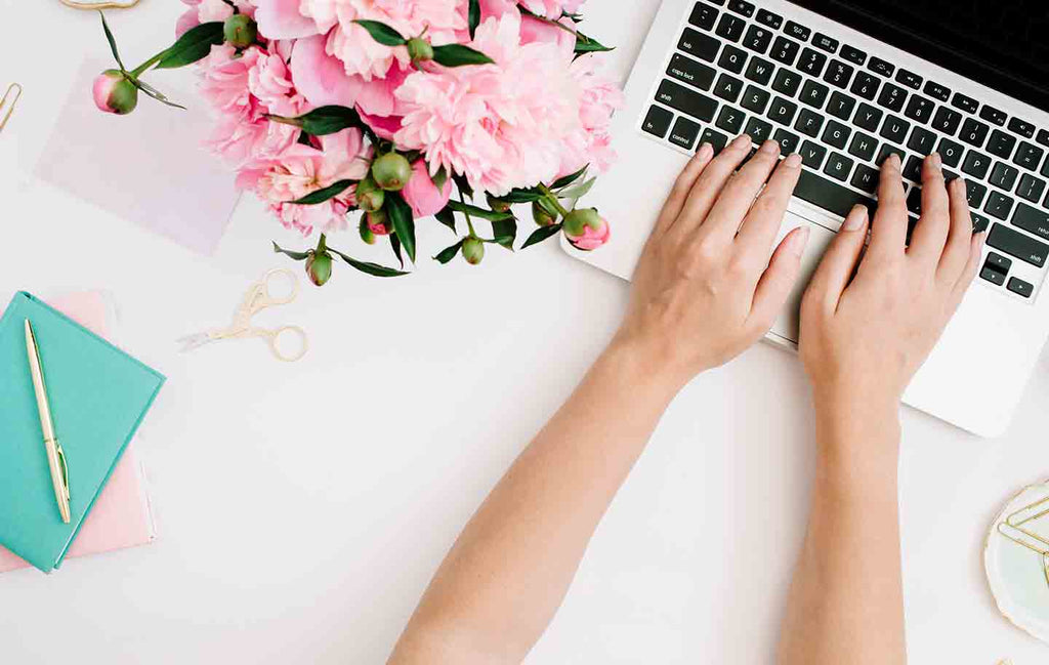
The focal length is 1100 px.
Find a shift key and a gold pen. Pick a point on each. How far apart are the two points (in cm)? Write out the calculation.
Shift key: pixel (687, 100), depth ≈ 74.3 cm
Gold pen: pixel (48, 424), depth ≈ 76.2 cm
Offset in the image plane ≈ 49.0 cm
Depth offset = 76.2 − 74.3 = 1.9 cm
Distance = √(offset in the image plane² + depth offset²) = √(49.0² + 1.9²) = 49.0 cm
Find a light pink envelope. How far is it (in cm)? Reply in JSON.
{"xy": [141, 162], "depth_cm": 77.8}
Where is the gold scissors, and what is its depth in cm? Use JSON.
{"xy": [250, 310], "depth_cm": 78.5}
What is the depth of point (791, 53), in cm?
73.5
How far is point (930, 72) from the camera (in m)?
0.732
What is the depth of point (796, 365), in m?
0.781
